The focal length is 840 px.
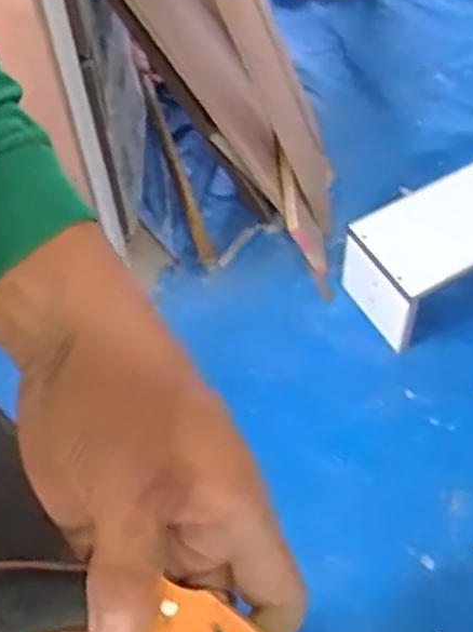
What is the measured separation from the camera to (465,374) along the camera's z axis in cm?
148.1

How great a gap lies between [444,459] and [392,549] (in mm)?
175

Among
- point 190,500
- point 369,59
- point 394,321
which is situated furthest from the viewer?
point 369,59

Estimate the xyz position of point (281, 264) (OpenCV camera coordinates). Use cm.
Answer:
(8.9, -10.3, 166.4)

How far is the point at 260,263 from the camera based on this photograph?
1.68 metres

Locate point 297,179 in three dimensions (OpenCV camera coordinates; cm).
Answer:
(11.4, -25.3, 155.7)

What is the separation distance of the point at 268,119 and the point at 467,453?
0.68 m

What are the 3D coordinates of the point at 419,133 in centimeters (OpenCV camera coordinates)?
(39.4, -39.3, 178.5)

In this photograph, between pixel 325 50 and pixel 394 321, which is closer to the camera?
pixel 394 321

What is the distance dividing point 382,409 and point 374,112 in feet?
2.29

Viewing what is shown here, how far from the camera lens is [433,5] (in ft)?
6.93

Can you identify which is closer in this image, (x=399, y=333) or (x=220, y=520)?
(x=220, y=520)

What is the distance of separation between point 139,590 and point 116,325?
9.4 cm

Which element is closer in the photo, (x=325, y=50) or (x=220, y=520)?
(x=220, y=520)

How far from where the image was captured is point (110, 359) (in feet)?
1.01

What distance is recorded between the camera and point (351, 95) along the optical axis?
73.45 inches

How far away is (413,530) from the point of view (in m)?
1.35

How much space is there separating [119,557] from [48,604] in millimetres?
46

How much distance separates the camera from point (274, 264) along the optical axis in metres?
1.67

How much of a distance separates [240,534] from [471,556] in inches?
43.23

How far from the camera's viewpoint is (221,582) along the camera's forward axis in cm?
32.9

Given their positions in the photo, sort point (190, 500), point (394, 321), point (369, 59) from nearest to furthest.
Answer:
point (190, 500), point (394, 321), point (369, 59)

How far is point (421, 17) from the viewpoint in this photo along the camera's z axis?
2097mm
